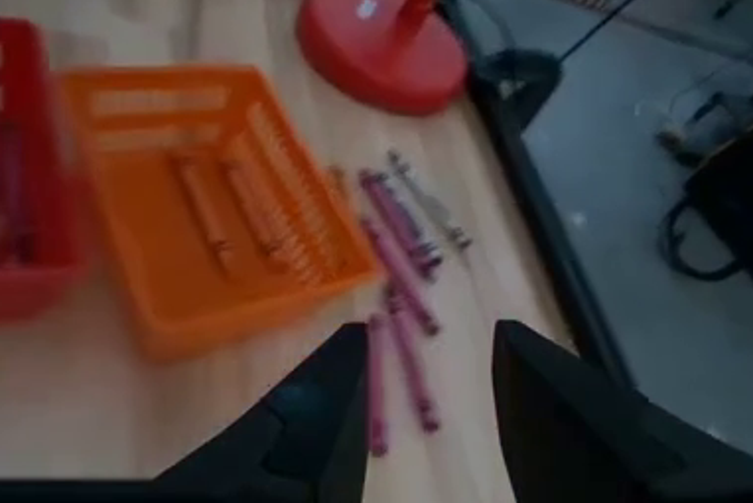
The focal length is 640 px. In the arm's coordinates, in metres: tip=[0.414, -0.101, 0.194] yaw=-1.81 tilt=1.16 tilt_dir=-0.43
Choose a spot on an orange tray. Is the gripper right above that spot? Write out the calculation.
Orange tray: at (160, 119)
Where the gripper would land: below the image
Error right in the image: about -0.070 m
Error up in the image: about 0.231 m
Image right, in the arm's axes = (cos(yaw), sin(yaw)) = (cos(-1.81), sin(-1.81)) = (-0.237, -0.972)
Image up, in the arm's axes = (-sin(yaw), cos(yaw)) = (0.972, -0.237)
Move = error right * image right + error up * image up = -0.070 * (-0.237, -0.972) + 0.231 * (0.972, -0.237) = (0.241, 0.013) m
Target = tip + move = (0.414, -0.101) + (0.241, 0.013) = (0.655, -0.088) m
Distance to move = sqrt(0.241^2 + 0.013^2) = 0.241 m
Lined up (within 0.02 m)? 0.241 >= 0.02, so no
